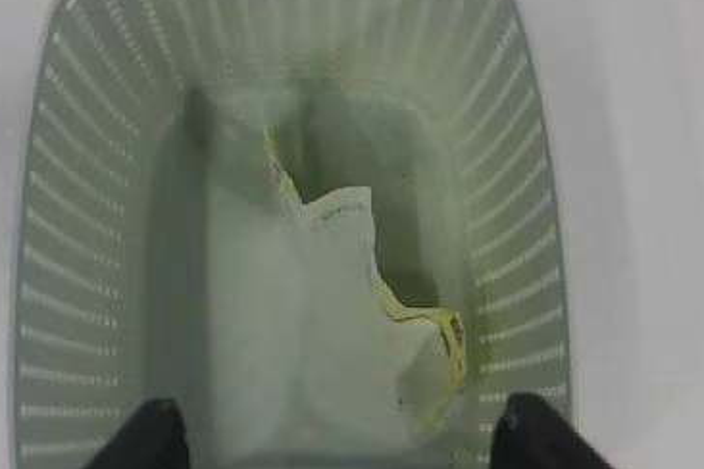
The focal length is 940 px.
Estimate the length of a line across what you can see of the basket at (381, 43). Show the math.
Real size ≈ 15.6 cm
Edges: (16, 296), (561, 277)
Apparent size = √((561 − 16)² + (296 − 277)²) = 545 px
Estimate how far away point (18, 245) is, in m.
0.27
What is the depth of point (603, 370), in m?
0.35
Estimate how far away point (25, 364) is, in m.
0.27
